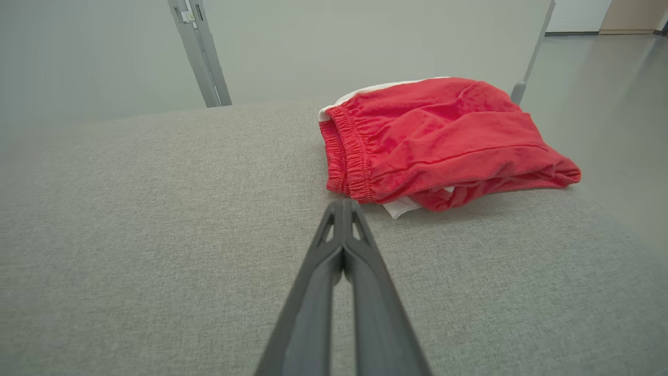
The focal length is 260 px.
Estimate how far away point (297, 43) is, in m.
0.683
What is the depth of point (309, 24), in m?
0.659
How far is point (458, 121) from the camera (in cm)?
21.2
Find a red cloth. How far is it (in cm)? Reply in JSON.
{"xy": [430, 134], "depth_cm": 20.1}
